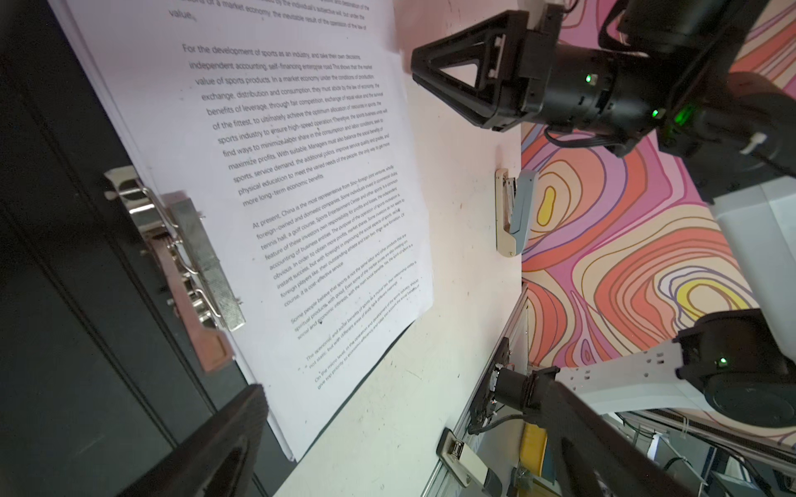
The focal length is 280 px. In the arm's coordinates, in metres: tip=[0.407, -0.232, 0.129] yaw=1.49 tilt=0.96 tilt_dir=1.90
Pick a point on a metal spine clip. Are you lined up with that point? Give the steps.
Metal spine clip: at (202, 301)
Spot straight below the gripper: (240, 322)
Gap right in the image ≈ -0.018 m
Gap up in the image ≈ 0.017 m
Image right, in the arm's axes = (cos(yaw), sin(yaw)) = (cos(1.49), sin(1.49)) = (0.081, 0.997)
Image up, in the arm's axes = (-sin(yaw), cos(yaw)) = (-0.997, 0.081)
Move = gap right × image right + gap up × image up = -0.018 × (0.081, 0.997) + 0.017 × (-0.997, 0.081) = (-0.018, -0.017) m
New position = tip + move = (0.407, -0.232) + (-0.018, -0.017) = (0.389, -0.249) m
Length of the move = √((-0.018)² + (-0.017)²) = 0.025 m
Lined up (within 0.02 m)? 0.025 ≥ 0.02, so no
